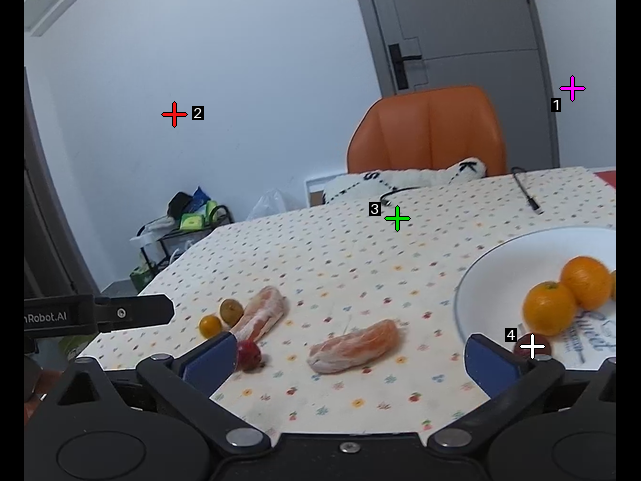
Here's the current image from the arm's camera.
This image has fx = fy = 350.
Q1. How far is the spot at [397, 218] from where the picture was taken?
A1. 0.50 m

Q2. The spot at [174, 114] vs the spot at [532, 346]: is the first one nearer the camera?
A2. no

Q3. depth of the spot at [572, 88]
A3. 1.18 m

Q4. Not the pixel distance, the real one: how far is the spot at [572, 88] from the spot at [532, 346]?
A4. 1.60 m

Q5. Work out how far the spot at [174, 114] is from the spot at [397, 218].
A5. 1.88 m

